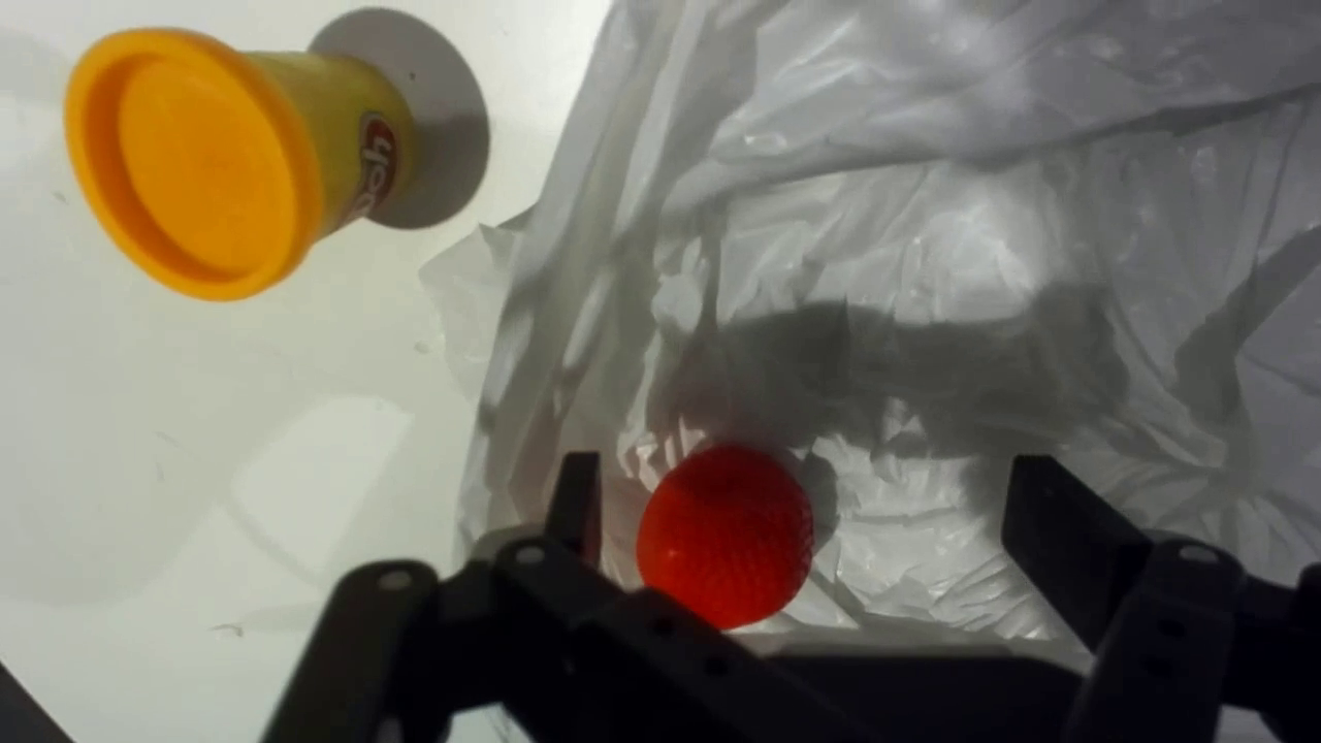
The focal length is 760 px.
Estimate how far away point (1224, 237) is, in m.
0.15
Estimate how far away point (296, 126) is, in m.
0.14
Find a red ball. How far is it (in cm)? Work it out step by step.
Location: (726, 536)
Endpoints: (656, 489), (806, 577)
Apparent size = sqrt((806 - 656)^2 + (577 - 489)^2) = 174 px
Physical size ≈ 4.2 cm
Distance from the camera = focal length * physical size / apparent size = 760 * 4.2 / 174 = 18.3 cm
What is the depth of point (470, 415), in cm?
22.2
